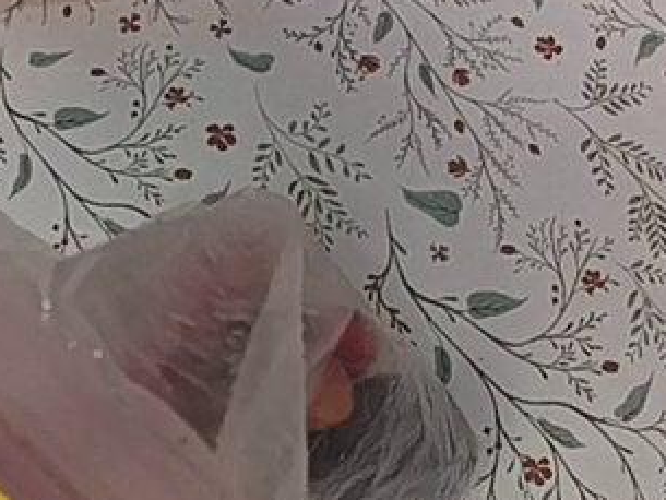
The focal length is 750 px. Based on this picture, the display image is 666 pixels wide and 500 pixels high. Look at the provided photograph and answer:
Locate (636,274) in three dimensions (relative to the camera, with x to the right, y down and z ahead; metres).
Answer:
(0.169, 0.013, 0.391)

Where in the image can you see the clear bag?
(195, 319)

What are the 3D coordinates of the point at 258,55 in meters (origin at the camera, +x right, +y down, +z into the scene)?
(-0.042, -0.110, 0.410)

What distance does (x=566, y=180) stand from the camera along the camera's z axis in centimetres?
40.2

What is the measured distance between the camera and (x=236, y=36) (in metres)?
0.41

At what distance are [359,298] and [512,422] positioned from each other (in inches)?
4.01

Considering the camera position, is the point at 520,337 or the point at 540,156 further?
the point at 540,156

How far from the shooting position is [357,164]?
0.40 metres

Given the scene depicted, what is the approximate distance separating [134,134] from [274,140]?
77 mm

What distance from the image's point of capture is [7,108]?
0.40m

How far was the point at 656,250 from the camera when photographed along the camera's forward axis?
15.55 inches

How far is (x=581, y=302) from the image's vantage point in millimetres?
385

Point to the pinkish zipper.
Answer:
(20,453)

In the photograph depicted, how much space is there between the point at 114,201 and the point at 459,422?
213mm

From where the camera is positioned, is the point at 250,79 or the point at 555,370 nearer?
the point at 555,370

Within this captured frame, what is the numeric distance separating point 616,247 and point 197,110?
0.24 meters

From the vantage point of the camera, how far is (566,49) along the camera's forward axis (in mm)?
423

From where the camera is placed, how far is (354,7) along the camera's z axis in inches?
16.59
